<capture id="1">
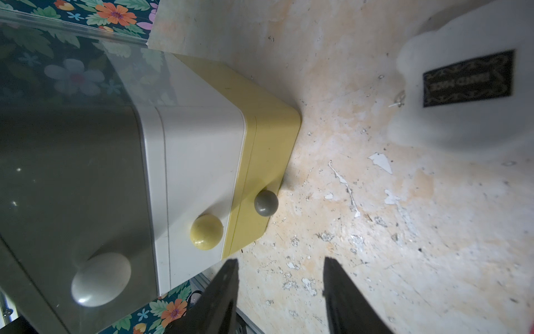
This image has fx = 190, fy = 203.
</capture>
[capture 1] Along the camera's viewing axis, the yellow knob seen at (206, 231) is 17 cm out.
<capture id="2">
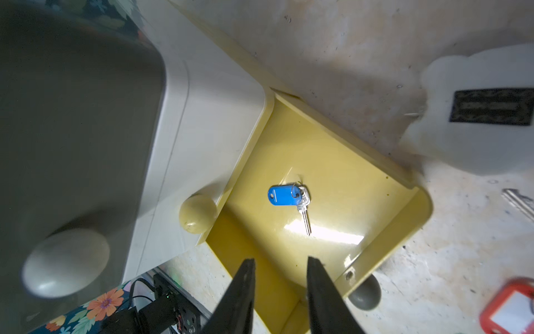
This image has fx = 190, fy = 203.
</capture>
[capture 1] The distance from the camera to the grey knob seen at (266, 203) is 21 cm.
